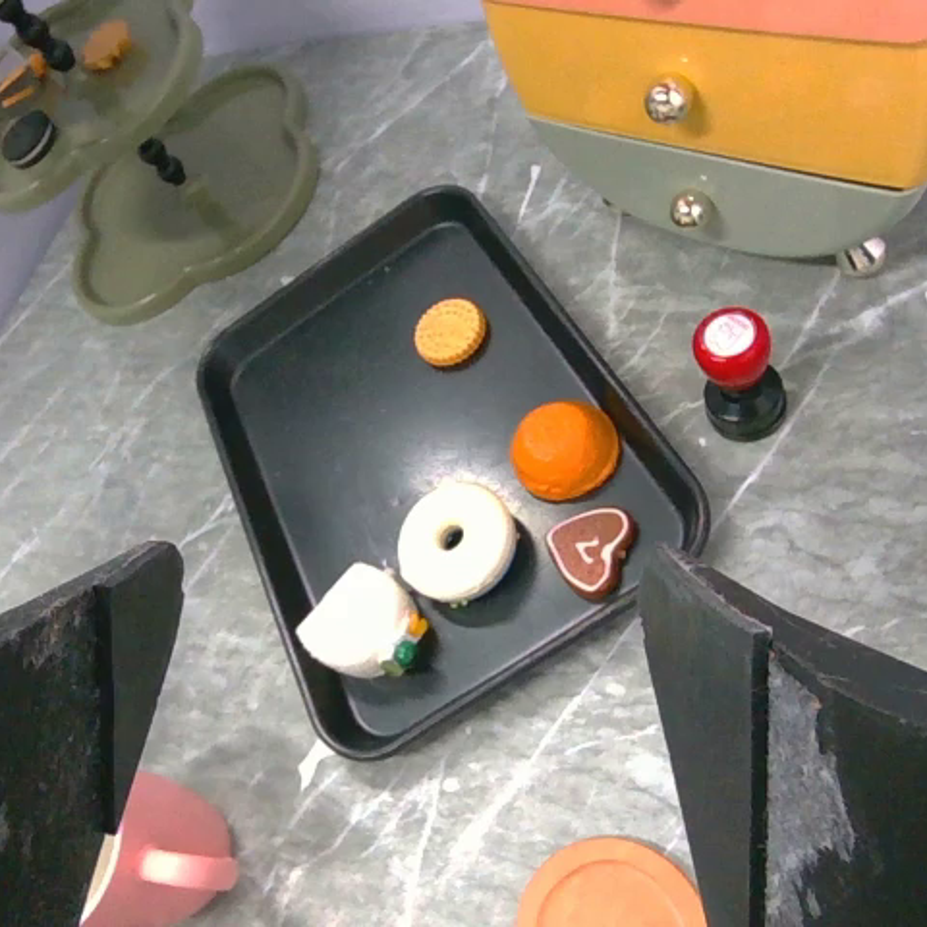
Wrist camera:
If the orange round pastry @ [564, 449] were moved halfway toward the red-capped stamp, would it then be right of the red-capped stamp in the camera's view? no
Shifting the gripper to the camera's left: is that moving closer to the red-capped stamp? no
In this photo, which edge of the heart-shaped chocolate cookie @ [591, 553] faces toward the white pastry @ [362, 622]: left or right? left
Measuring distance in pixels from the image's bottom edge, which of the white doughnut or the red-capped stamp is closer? the white doughnut
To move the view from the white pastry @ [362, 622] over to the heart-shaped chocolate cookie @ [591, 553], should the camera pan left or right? right
